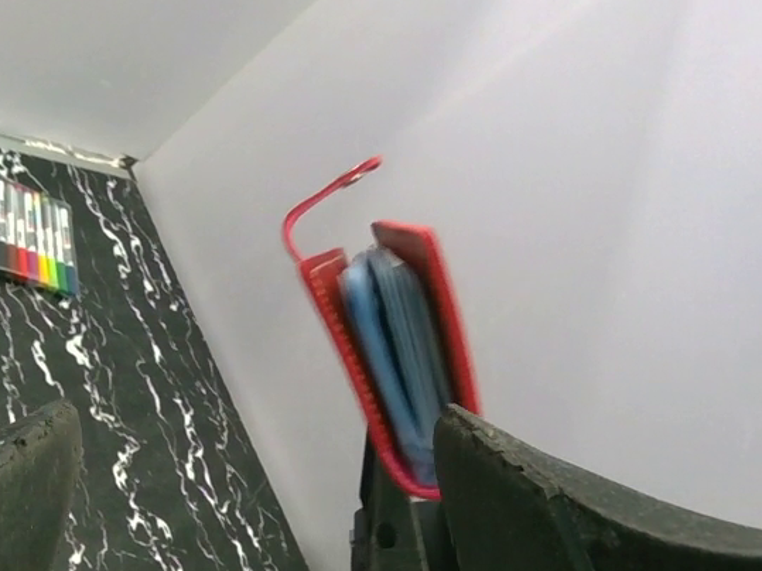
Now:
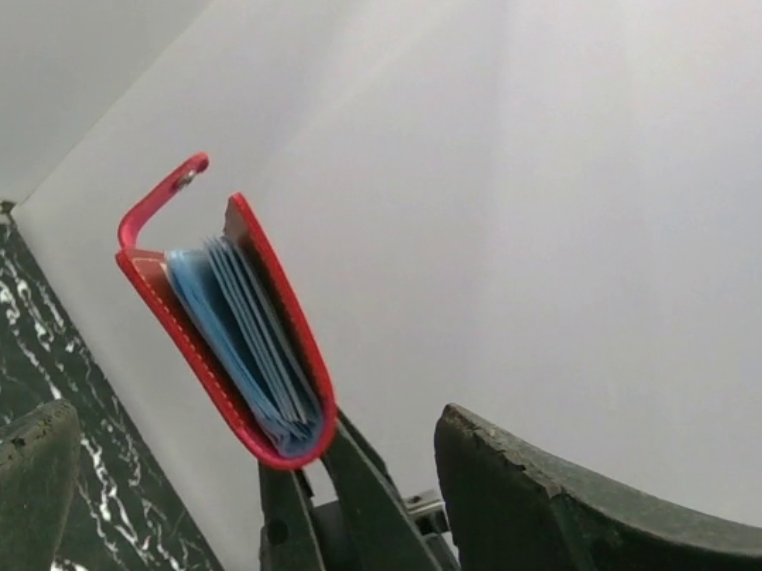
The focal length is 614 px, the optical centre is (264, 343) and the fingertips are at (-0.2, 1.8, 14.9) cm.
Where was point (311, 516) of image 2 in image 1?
[421, 525]
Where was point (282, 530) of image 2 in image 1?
[390, 535]
